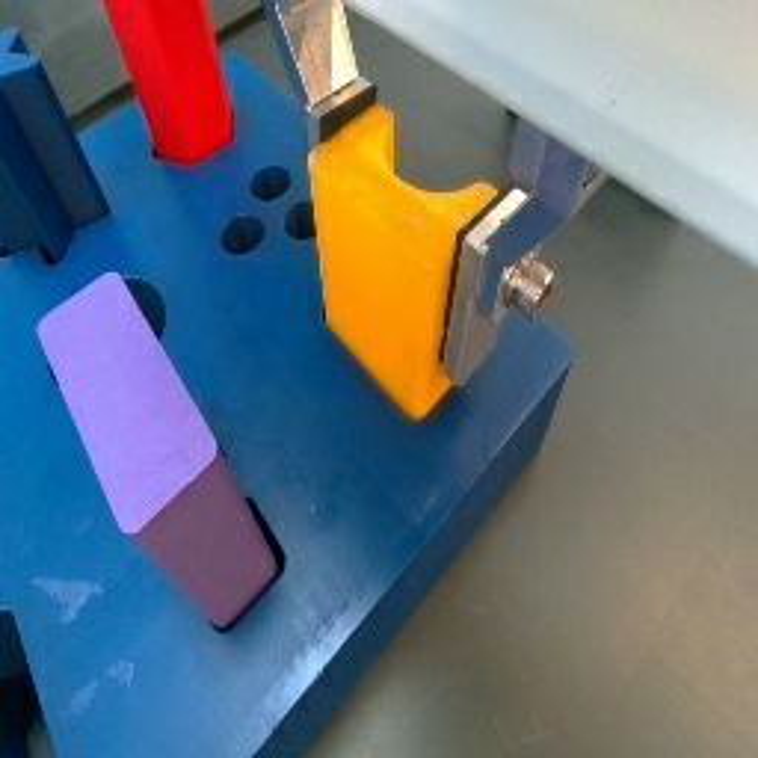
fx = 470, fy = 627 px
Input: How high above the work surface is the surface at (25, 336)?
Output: 4.9 cm
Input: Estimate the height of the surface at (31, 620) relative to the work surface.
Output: 4.9 cm
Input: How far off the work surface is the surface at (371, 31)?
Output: 0.0 cm
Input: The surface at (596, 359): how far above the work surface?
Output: 0.0 cm
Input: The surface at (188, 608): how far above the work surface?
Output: 4.9 cm
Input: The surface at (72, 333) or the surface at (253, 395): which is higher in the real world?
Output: the surface at (72, 333)
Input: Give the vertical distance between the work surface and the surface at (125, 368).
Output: 9.9 cm
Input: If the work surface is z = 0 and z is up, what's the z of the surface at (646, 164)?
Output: 13.8 cm
